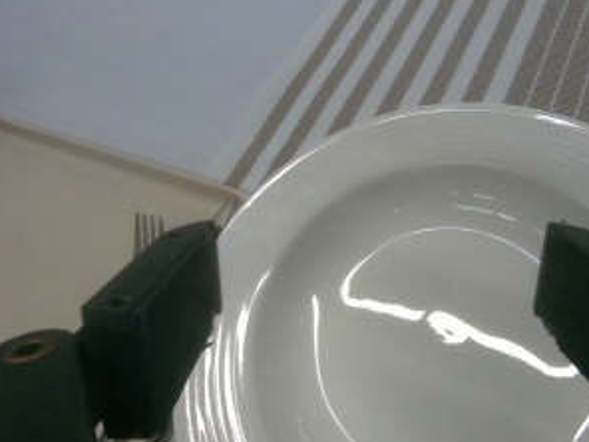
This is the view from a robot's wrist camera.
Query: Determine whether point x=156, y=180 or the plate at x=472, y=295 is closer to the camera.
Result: the plate at x=472, y=295
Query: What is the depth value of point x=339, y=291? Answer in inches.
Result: 8 inches
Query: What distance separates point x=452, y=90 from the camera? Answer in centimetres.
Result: 25 centimetres
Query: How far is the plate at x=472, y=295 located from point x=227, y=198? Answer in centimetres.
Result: 14 centimetres
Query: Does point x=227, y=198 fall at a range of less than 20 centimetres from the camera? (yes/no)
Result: no
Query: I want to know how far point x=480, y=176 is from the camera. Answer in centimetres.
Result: 19 centimetres
